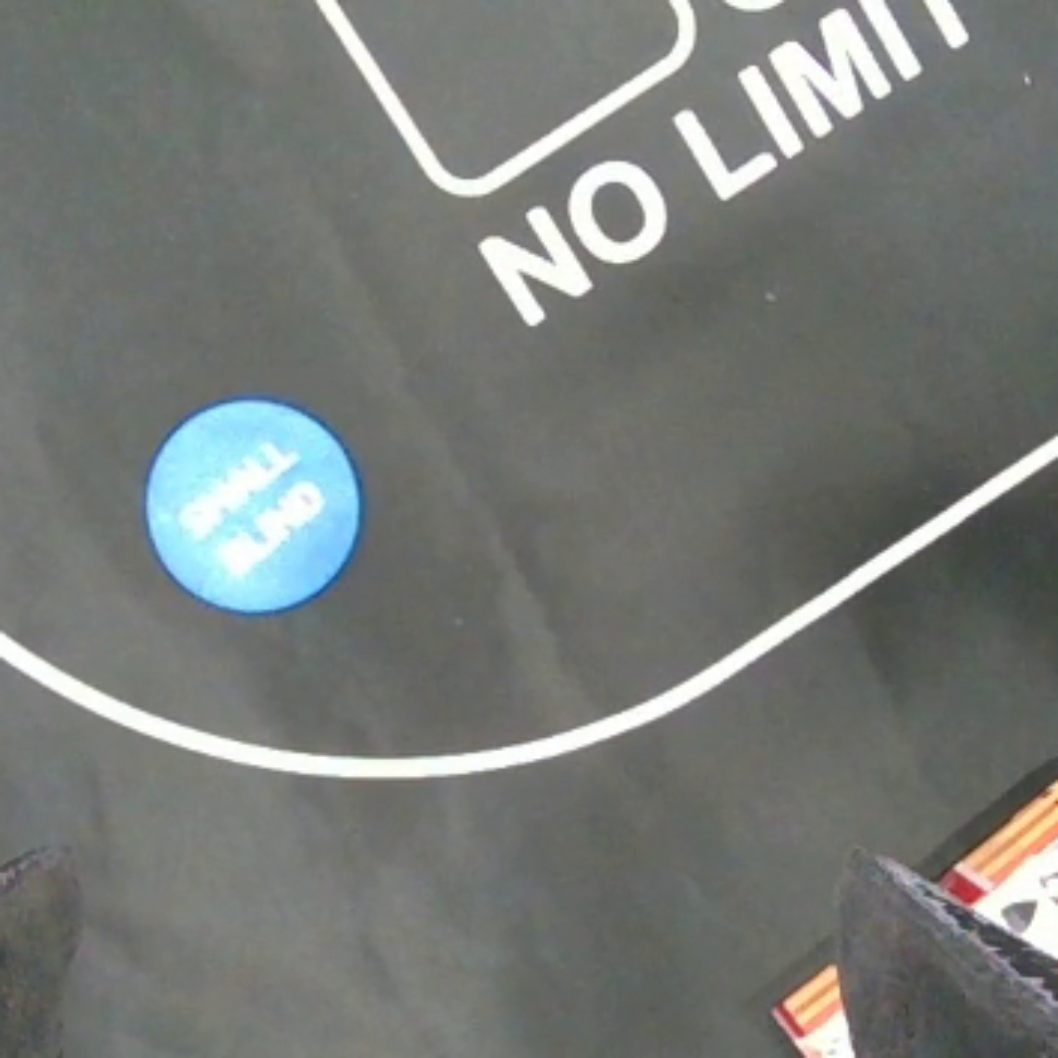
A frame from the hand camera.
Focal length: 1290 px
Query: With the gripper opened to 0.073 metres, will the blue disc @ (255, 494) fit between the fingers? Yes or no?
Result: yes
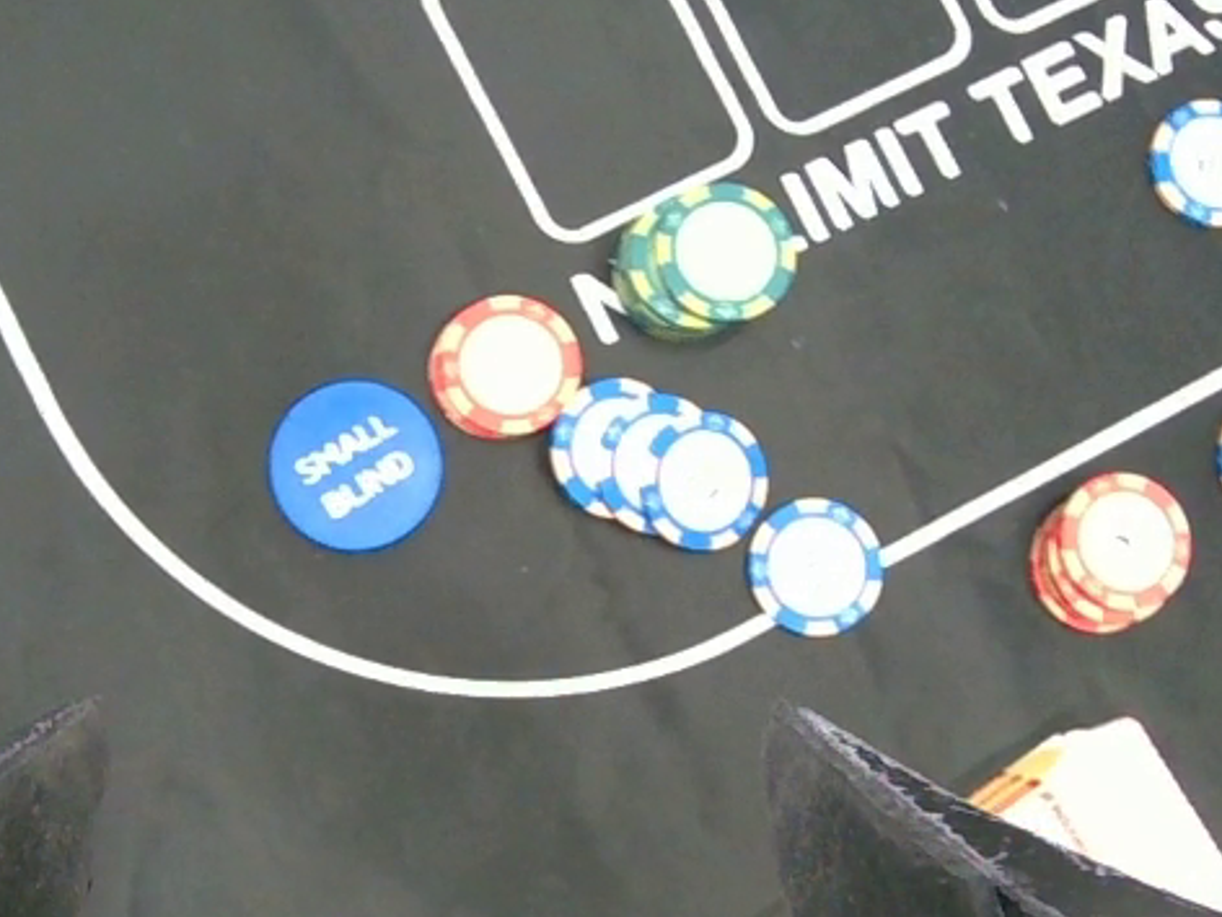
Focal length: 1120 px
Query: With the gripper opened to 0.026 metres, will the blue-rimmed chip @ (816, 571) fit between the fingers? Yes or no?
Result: no
